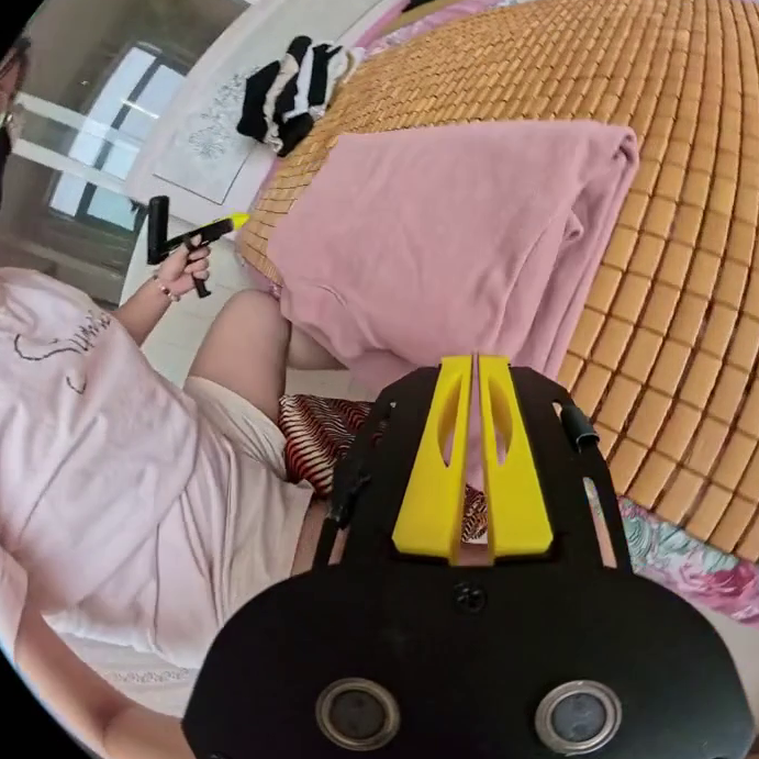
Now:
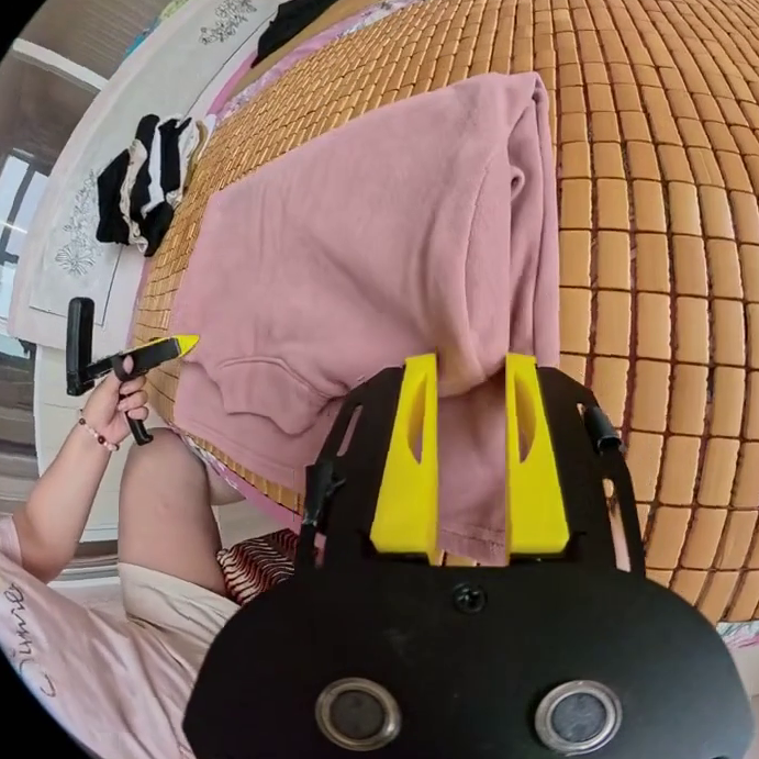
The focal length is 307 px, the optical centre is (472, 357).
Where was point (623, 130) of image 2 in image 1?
[696, 135]
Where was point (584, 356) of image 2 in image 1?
[623, 273]
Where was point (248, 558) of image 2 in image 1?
[307, 407]
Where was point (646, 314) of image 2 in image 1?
[673, 257]
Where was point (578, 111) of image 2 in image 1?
[668, 116]
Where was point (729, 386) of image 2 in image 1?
[724, 322]
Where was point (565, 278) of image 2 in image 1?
[624, 222]
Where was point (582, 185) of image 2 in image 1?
[654, 166]
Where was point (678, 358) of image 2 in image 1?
[688, 291]
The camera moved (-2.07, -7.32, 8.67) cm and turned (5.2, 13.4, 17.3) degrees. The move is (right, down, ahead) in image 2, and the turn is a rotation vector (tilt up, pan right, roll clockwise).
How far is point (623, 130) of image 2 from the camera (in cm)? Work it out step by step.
In image 1: (696, 135)
Lens distortion: too large to triangulate
Depth ≈ 18.4 cm
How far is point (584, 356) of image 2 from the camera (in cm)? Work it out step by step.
In image 1: (623, 273)
Lens distortion: too large to triangulate
Depth ≈ 17.6 cm
